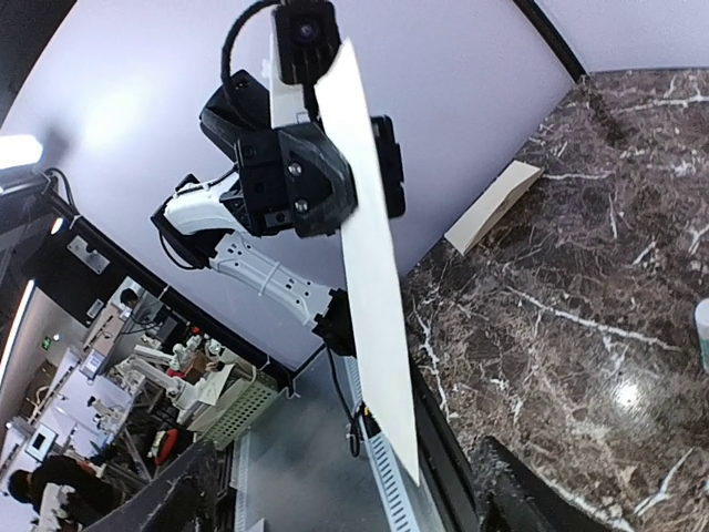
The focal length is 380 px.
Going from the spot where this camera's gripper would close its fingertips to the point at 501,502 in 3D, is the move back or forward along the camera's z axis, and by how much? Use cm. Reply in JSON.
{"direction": "back", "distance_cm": 1.9}

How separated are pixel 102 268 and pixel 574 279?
96.5 cm

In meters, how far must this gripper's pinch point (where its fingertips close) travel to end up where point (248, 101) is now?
0.26

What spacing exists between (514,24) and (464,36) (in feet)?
0.46

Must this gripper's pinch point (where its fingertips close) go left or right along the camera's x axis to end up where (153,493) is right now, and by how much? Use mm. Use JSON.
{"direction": "left", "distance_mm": 40}

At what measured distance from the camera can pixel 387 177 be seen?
9.24 inches

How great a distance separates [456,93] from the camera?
0.71m

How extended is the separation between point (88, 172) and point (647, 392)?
951 millimetres

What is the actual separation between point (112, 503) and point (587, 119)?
2.97m

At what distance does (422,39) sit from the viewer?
664 millimetres

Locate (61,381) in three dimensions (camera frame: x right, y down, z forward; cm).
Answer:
(-291.9, 118.7, 305.0)

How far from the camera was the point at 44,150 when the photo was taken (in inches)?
24.03

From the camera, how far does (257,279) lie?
56.0 cm

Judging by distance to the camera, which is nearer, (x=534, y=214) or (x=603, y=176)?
(x=603, y=176)

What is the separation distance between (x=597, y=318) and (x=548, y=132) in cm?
46.9

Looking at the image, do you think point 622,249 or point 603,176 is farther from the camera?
point 603,176

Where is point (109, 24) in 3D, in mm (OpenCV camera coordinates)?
(-470, -483, 552)

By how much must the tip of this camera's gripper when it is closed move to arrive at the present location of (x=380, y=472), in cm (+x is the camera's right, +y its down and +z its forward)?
(4.9, 22.8, 37.1)

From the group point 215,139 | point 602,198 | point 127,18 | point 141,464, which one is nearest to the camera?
point 215,139

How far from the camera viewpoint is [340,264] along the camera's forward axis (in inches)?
31.18

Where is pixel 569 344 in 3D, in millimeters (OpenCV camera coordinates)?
(254, 87, 370)

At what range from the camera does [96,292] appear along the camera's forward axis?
2.571 ft

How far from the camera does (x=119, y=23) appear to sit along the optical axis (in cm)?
55.7

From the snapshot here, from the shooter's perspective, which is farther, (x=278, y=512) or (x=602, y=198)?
(x=278, y=512)

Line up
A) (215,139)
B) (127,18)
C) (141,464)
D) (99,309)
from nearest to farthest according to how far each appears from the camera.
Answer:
1. (215,139)
2. (127,18)
3. (99,309)
4. (141,464)

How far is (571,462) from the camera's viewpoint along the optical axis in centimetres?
28.2

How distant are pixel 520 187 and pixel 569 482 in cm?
48.0
